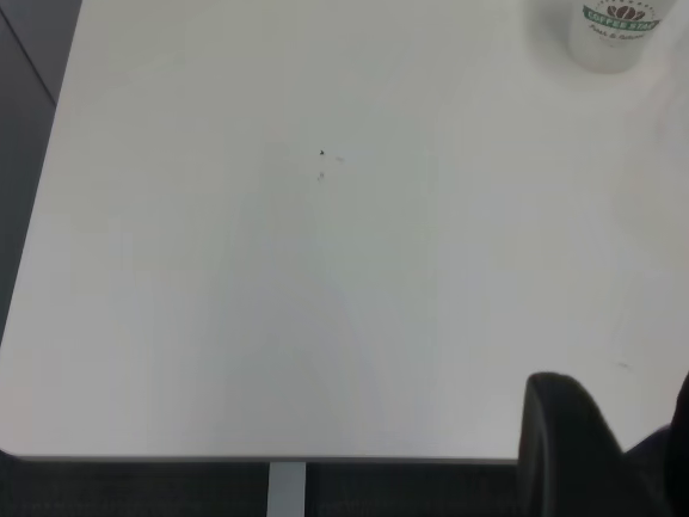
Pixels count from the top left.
Could you work out the distance between the surface at [0, 334] and the surface at [88, 405]?
=> 0.520 m
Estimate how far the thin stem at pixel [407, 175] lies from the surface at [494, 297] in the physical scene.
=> Not in the image
Estimate how far from the lens the surface at [14, 136] is.
=> 1.019 m
Could you estimate how much farther the surface at [537, 84] is from the camera than the table at pixel [256, 322]?
=> 0.089 m
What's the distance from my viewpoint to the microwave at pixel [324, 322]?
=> No microwave visible
